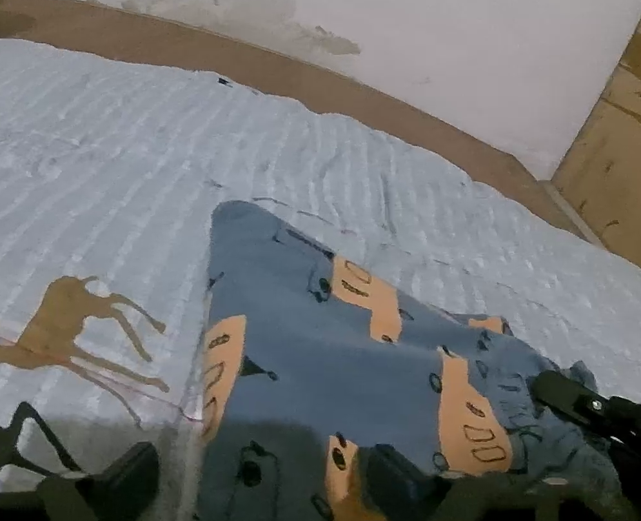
Query: Which one is farther, camera-wise: the spot at (446, 63) or the brown deer?
Result: the spot at (446, 63)
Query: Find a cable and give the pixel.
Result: I can't see the cable here.
Query: What's the distance from my viewpoint to the spot at (614, 24)?
Result: 115.7 cm
Query: am i right that the spot at (93, 173) is further from camera than the spot at (204, 376)
Reply YES or NO.
Result: YES
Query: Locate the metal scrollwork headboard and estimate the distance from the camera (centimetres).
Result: I'd need a view that shows the metal scrollwork headboard, and this one doesn't.
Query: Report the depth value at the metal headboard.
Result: This image doesn't seem to have a metal headboard in it.
